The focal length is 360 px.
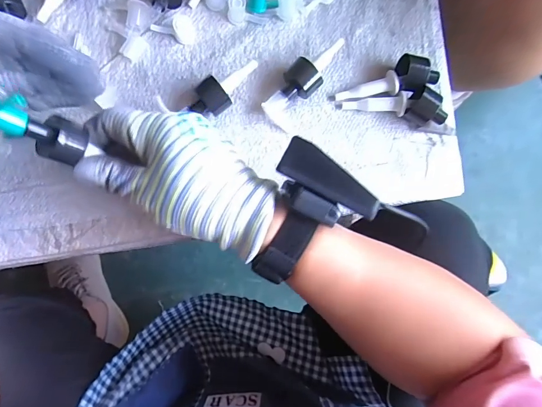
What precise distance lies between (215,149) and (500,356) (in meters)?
0.229

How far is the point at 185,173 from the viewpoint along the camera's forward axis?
0.227m

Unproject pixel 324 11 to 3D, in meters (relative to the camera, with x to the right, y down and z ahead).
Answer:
(0.050, -0.178, 0.334)

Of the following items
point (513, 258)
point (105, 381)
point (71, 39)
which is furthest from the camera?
point (513, 258)

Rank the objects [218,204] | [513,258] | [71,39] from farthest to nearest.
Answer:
[513,258]
[71,39]
[218,204]

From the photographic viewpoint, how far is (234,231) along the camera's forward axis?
0.232 meters

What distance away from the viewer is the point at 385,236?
0.335 m

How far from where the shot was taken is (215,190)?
228mm

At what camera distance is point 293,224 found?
9.32 inches

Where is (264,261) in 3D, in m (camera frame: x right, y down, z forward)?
(-0.004, 0.039, 0.235)

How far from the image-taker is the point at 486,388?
0.707 feet

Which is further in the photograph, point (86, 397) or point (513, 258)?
point (513, 258)

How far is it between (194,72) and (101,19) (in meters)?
0.091

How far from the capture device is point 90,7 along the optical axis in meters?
0.310

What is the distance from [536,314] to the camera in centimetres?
82.2

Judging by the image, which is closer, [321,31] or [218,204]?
[218,204]

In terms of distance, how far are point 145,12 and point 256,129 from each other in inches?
5.41

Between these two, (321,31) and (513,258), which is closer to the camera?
(321,31)

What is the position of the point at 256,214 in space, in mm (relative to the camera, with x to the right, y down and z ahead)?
(-10, 7, 230)

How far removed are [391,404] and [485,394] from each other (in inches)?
5.53

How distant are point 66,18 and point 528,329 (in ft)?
3.400

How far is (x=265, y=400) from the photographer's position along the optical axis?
361 mm

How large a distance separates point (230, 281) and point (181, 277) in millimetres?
99
